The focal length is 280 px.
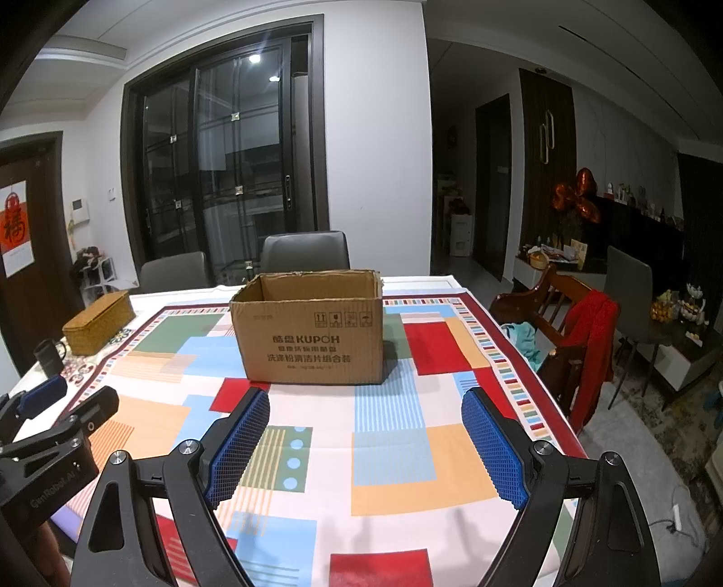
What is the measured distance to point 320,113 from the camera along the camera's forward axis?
1.23 m

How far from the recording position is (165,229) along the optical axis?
160.3 centimetres

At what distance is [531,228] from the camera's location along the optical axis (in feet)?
7.21

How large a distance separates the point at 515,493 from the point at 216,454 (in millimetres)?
91

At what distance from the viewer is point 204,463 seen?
0.210 feet

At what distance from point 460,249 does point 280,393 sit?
139.64 inches

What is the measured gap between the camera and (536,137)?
178.3cm

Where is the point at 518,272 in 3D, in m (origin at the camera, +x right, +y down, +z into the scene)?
(1.420, -0.358, 2.295)

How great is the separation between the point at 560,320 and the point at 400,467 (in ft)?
7.31

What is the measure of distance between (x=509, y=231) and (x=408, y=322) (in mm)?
2472

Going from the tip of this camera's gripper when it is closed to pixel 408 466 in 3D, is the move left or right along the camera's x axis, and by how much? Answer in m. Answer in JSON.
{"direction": "right", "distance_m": 0.051}

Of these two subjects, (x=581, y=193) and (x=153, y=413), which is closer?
(x=153, y=413)

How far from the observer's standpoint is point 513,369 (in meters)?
0.44

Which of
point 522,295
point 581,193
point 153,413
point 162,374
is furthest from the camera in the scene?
point 581,193

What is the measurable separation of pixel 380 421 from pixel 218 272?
1795mm

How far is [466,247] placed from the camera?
3.52 m

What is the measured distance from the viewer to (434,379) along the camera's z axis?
442 millimetres

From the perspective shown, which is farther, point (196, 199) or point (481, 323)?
point (196, 199)

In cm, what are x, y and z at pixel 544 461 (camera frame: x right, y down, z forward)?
(5.4, 4.6, 6.3)

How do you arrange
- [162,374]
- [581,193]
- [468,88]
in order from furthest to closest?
[468,88] → [581,193] → [162,374]

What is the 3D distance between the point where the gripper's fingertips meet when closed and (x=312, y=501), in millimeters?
227

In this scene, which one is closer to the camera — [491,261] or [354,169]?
[354,169]

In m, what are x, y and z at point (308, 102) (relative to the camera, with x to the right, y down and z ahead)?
(-0.322, -1.181, 1.229)

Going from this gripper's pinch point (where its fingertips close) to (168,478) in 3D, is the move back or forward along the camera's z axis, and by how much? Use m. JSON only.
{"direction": "back", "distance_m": 0.076}

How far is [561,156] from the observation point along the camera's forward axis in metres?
1.82

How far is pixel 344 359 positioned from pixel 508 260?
2.69m

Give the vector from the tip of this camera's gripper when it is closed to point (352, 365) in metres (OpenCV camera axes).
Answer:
(-0.021, 0.046, 0.287)
